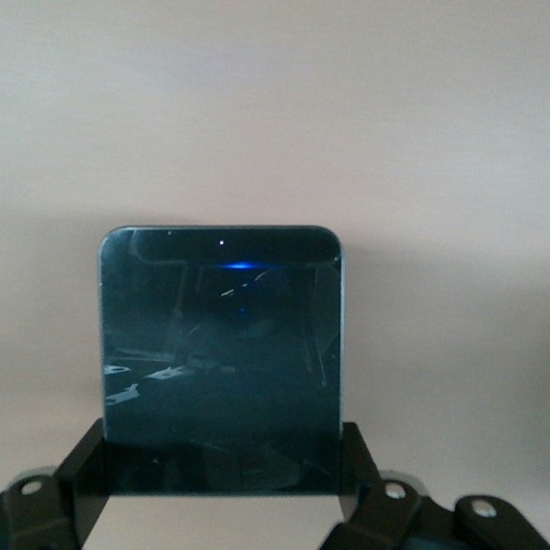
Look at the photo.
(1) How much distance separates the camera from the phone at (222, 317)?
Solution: 144 millimeters
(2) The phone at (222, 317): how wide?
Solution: 77 millimeters
